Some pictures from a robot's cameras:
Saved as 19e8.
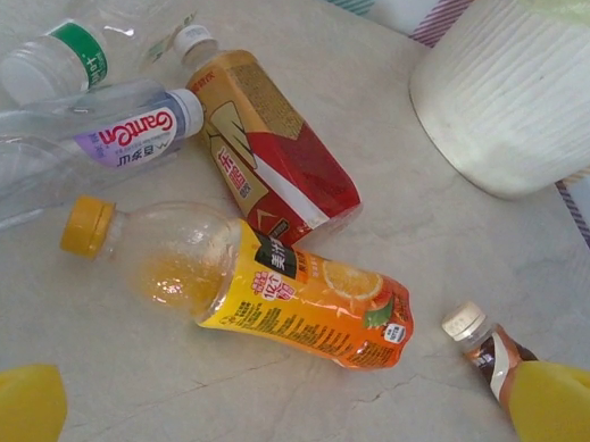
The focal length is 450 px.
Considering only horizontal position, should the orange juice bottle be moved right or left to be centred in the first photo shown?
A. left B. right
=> B
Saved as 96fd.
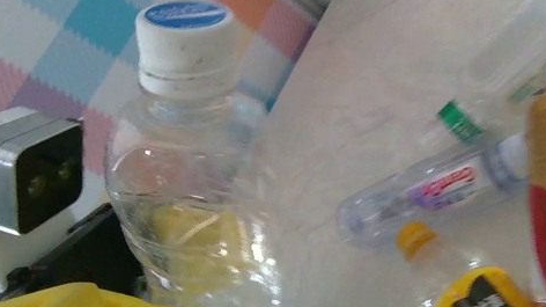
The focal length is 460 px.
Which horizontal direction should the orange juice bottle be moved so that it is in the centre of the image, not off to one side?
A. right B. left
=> B
